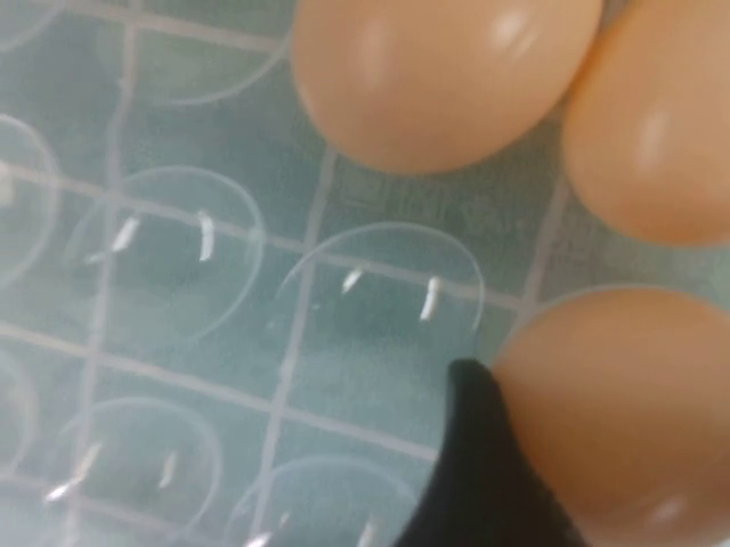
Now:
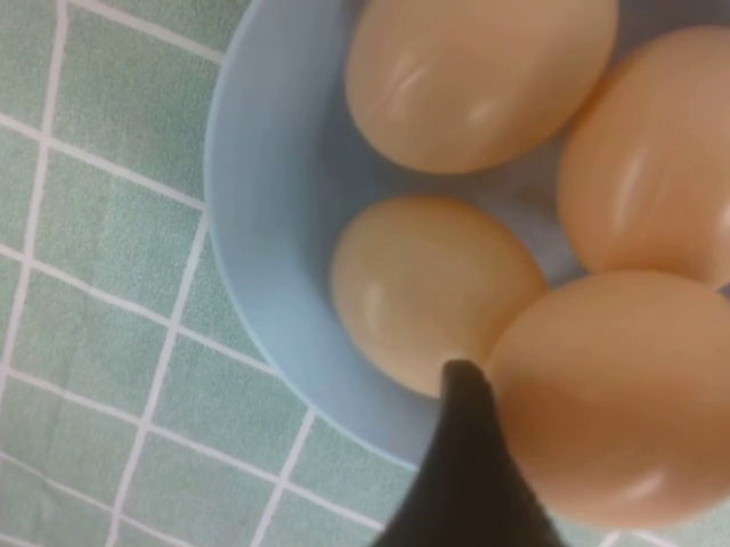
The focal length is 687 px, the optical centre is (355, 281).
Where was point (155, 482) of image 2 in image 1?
out of view
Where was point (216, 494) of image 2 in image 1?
out of view
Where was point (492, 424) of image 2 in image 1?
on the gripper
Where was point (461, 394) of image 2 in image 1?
on the gripper
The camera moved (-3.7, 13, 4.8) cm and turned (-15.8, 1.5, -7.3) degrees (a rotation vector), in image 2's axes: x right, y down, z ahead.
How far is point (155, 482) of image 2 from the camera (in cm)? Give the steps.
In image 1: out of view, so can't triangulate
Depth ≈ 23.6 cm
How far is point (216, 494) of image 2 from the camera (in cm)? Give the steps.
In image 1: out of view, so can't triangulate
Depth ≈ 23.2 cm
